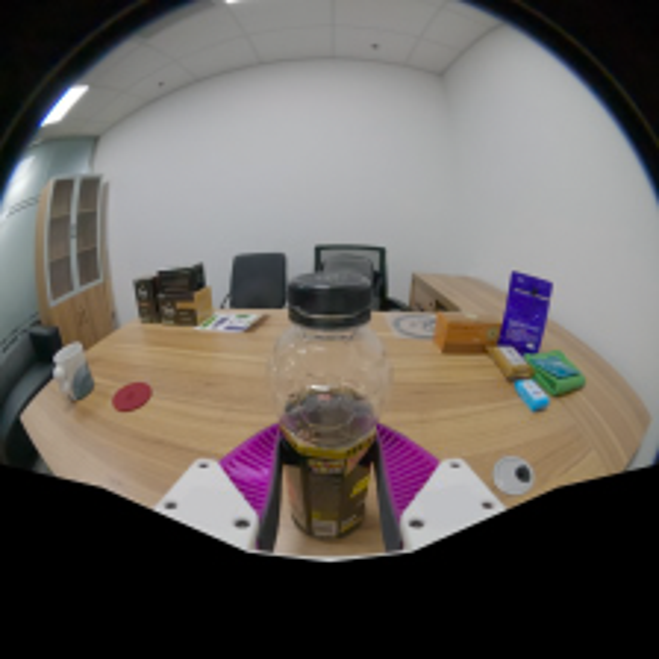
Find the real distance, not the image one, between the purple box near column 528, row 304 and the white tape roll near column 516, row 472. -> Looks like 0.423 m.
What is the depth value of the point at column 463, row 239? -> It's roughly 1.643 m from the lens.
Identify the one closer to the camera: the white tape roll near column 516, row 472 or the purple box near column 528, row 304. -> The white tape roll is the nearer one.
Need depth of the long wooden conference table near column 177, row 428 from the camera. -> The depth is 0.303 m.
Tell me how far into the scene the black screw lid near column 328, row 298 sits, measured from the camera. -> It's 0.094 m away.
